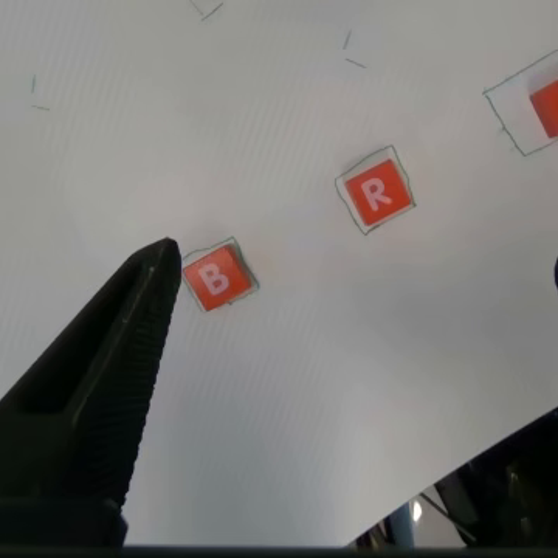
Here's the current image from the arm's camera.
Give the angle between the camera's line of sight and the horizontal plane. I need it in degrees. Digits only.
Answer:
83
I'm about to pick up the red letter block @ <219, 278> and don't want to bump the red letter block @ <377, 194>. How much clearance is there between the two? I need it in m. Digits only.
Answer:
0.074
